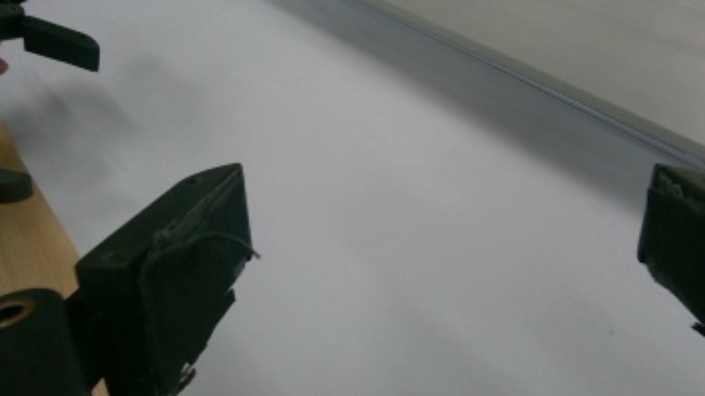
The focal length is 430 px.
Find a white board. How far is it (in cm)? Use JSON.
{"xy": [443, 247], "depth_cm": 21.3}
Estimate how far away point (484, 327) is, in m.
0.189
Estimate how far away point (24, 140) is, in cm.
29.2
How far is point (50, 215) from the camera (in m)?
0.262
